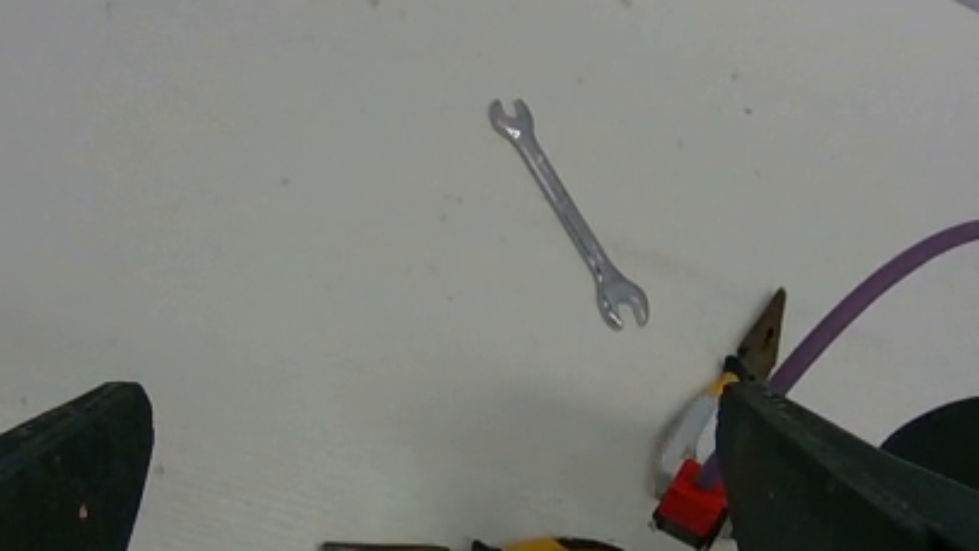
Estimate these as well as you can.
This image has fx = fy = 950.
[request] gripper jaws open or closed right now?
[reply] The jaws are open, with a wide gap between them.
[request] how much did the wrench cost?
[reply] can't tell from the photo
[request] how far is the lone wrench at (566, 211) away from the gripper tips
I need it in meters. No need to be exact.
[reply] approx. 0.39 m
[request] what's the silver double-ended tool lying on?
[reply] It's lying on a whitish flat surface.
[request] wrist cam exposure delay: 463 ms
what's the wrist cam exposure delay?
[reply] The wrist cam exposure delay is 463 ms.
